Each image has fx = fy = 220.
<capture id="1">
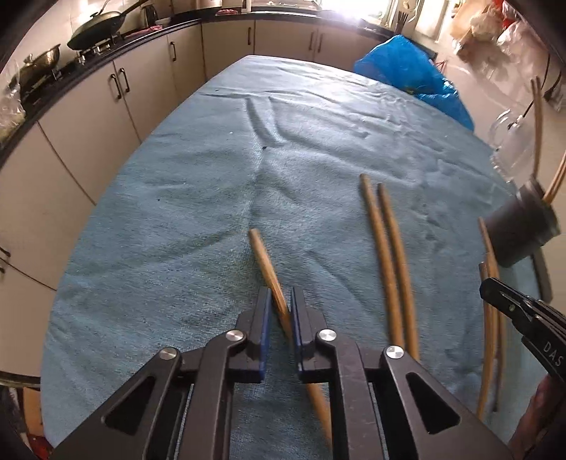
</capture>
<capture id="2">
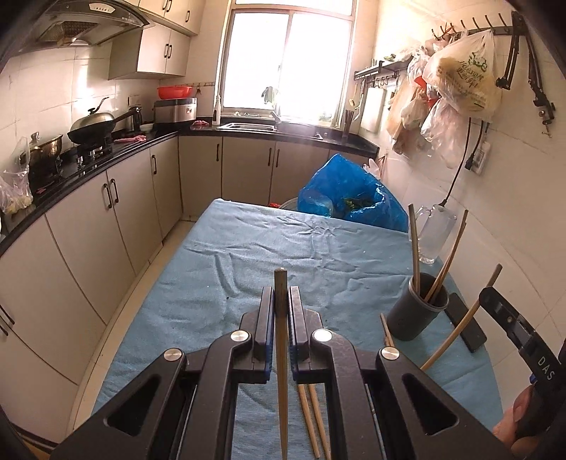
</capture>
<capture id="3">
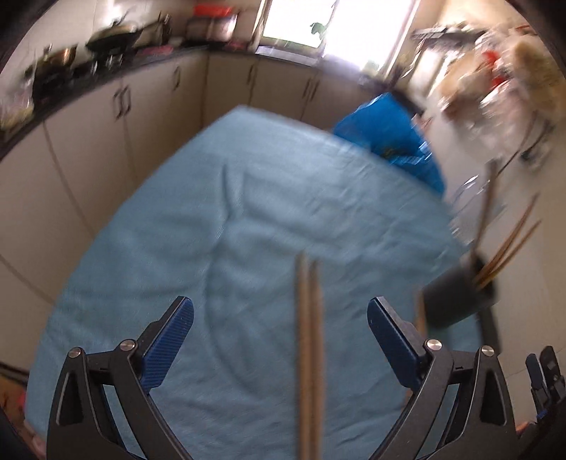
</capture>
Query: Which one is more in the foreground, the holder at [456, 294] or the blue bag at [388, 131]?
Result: the holder
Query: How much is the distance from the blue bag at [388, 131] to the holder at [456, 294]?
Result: 64.8 cm
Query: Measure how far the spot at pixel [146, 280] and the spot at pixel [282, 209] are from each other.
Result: 19.1 cm
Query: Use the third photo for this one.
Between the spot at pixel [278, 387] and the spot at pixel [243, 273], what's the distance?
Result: 12.1 cm
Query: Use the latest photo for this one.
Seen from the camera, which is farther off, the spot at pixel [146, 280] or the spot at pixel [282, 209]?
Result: the spot at pixel [282, 209]
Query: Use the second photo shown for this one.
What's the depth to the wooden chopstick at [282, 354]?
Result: 11.3 cm
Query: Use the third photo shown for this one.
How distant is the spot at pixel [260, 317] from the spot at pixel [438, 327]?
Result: 25.3 cm
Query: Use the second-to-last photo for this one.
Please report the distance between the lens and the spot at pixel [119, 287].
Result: 93.1 cm
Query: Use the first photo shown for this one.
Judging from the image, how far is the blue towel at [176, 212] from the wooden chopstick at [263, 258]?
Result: 7.8 cm
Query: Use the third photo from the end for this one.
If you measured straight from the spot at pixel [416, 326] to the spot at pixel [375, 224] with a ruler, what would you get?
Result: 8.8 cm
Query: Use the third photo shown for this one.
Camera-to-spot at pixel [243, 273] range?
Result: 22.4 cm
